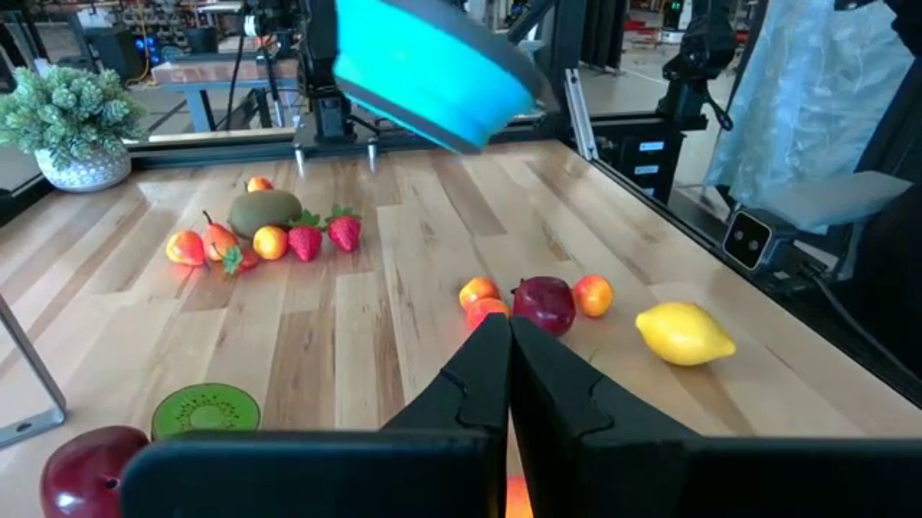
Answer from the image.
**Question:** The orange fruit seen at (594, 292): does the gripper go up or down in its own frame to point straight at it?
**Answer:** For pointing at the orange fruit seen at (594, 292), the required vertical shift in the tool frame is down.

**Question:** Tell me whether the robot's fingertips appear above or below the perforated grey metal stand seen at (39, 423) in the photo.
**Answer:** In the photo, the robot's fingertips are above the perforated grey metal stand seen at (39, 423).

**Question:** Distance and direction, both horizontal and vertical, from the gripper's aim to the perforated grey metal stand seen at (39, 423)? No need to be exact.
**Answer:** Move 11 in to the left and 5 in down.

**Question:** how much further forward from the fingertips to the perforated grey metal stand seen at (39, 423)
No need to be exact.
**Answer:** Approx. 5 in.

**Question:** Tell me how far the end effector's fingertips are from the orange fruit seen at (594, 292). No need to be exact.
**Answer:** The fingertips are 11 in from the orange fruit seen at (594, 292).

